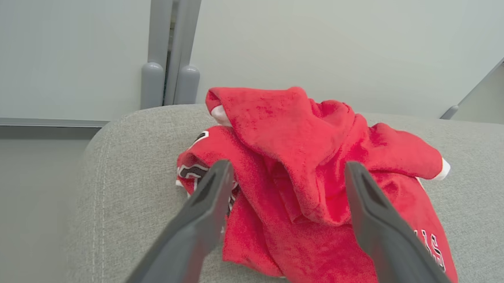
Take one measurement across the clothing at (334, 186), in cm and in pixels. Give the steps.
Real span ≈ 12.6 cm
Edges: (291, 282), (365, 120)
Span in pixels = √((365 − 291)² + (282 − 120)²) = 178 px
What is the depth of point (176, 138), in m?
0.292
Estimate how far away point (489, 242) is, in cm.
33.0
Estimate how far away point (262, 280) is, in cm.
21.1
